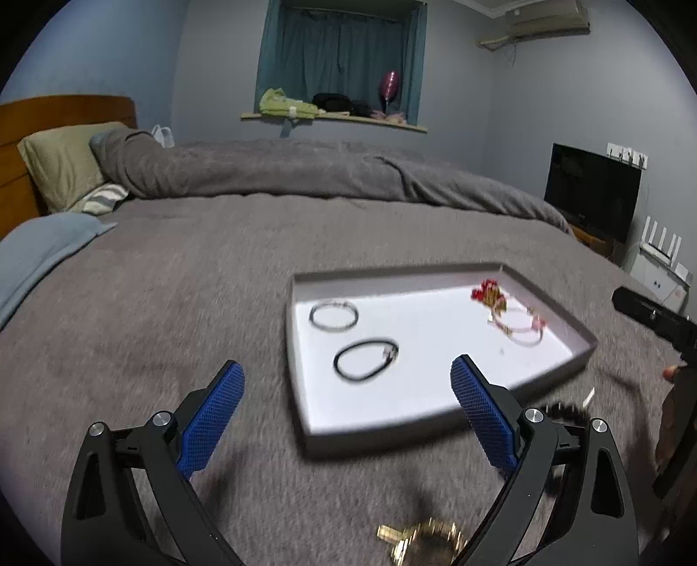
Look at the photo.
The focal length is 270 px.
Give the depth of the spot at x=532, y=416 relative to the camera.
Roughly 6.3 cm from the viewpoint.
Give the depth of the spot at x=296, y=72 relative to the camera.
Roughly 202.9 cm from the viewpoint.
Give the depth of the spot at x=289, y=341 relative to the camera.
Roughly 19.6 cm from the viewpoint.
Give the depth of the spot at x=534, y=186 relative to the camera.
Roughly 158.6 cm from the viewpoint.
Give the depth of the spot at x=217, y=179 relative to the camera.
Roughly 69.3 cm from the viewpoint.
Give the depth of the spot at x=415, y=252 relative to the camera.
Roughly 44.3 cm from the viewpoint.
